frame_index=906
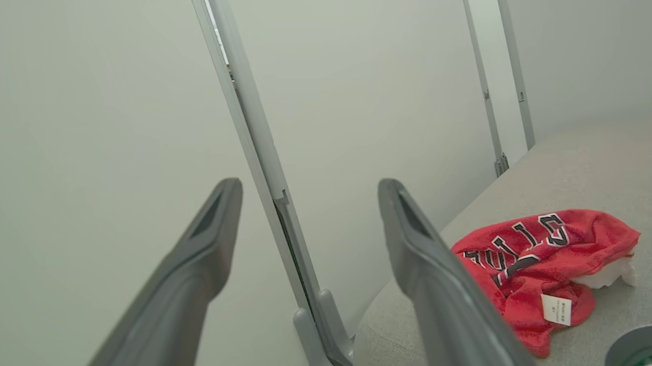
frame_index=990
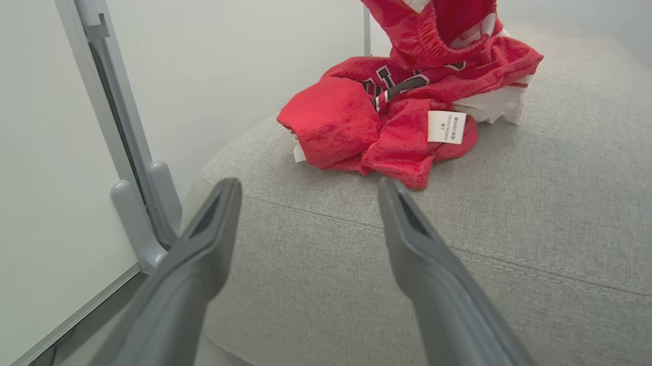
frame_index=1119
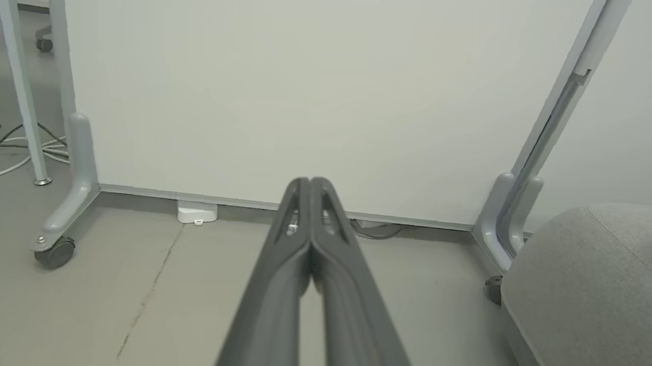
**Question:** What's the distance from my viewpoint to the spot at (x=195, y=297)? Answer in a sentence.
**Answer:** The camera is 0.686 m from the spot at (x=195, y=297).

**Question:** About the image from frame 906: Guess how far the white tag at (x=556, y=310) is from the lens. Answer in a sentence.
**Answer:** It's 0.363 m away.

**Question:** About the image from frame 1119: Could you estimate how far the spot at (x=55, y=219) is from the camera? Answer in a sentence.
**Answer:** I'd say 0.678 m.

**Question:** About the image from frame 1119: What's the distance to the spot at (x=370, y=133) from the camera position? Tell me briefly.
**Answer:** Approximately 0.769 m.

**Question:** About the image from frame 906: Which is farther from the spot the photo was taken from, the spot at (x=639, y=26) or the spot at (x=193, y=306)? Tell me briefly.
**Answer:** Probably the spot at (x=639, y=26).

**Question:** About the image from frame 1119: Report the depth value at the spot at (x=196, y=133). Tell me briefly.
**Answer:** Somewhere near 0.745 m.

